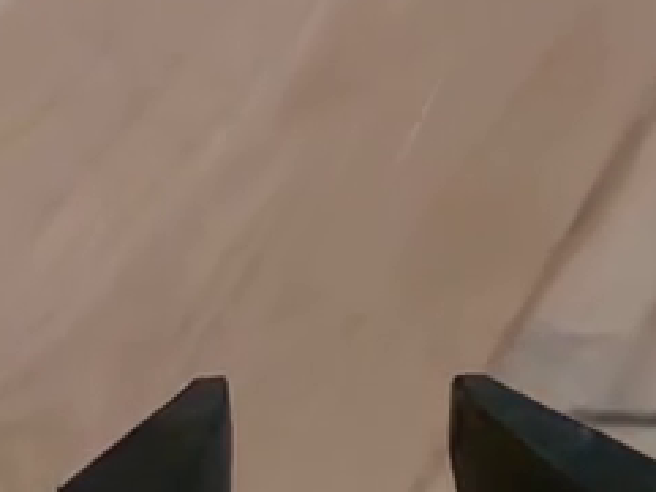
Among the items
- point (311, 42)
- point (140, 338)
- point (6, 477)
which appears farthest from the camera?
point (311, 42)

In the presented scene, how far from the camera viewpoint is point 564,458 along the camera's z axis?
0.082 meters

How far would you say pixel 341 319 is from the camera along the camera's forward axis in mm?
284

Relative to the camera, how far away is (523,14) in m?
0.334

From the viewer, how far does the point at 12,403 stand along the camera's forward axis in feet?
0.764

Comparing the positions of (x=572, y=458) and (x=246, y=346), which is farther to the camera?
(x=246, y=346)

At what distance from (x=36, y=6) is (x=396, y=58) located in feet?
0.394

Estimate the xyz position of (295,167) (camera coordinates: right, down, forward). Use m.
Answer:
(-0.011, -0.025, 0.282)

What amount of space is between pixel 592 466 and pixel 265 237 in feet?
0.658

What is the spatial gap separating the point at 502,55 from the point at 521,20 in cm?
1.7

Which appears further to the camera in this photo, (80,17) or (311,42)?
(311,42)

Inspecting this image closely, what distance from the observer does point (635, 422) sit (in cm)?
33.7

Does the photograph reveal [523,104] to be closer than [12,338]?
No

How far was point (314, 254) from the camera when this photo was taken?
28.2 cm

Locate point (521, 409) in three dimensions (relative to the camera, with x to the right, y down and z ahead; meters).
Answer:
(0.020, 0.017, 0.094)

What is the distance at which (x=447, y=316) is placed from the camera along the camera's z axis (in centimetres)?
30.3

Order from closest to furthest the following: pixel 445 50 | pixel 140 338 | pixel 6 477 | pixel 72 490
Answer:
pixel 72 490
pixel 6 477
pixel 140 338
pixel 445 50

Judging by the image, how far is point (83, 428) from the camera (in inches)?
9.48

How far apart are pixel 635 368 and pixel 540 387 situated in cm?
4.7

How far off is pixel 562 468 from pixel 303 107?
21.9 centimetres

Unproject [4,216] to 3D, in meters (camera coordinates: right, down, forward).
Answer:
(-0.090, -0.008, 0.237)

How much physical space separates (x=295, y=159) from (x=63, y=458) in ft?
0.379

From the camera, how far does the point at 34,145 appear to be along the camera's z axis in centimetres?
24.4
